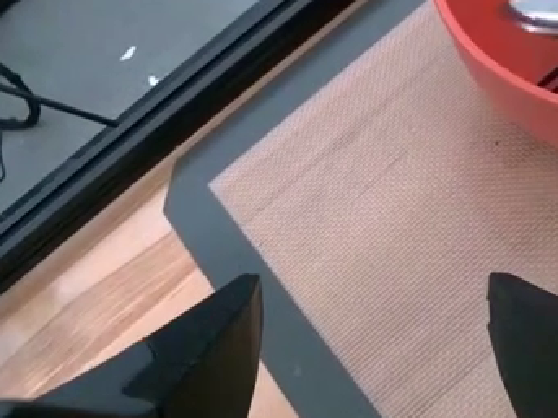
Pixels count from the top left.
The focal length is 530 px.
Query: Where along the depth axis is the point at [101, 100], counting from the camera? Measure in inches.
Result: 63.6 in
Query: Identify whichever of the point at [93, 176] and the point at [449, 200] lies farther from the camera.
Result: the point at [93, 176]
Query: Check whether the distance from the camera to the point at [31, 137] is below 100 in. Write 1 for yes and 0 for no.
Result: 1
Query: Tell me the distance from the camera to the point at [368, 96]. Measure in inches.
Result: 10.0 in
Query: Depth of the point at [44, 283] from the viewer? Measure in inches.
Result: 11.2 in
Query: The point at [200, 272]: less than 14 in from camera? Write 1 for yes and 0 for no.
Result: 1
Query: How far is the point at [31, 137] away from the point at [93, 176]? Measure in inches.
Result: 59.7 in
